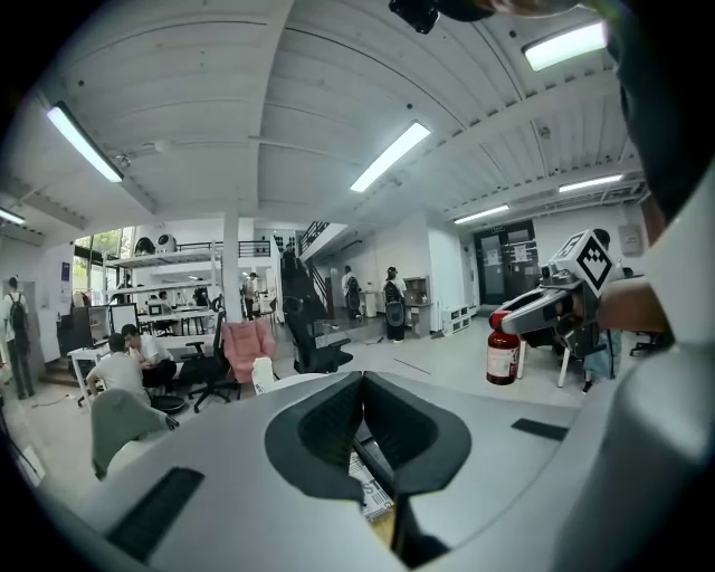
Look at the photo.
Is the point at (x=468, y=190) out past 5.8 ft from the camera?
A. No
B. Yes
-> B. Yes
Is the point at (x=312, y=172) out past 15 ft from the camera?
A. No
B. Yes
-> A. No
Is the point at (x=340, y=335) out past 6.8 ft from the camera?
A. No
B. Yes
-> B. Yes
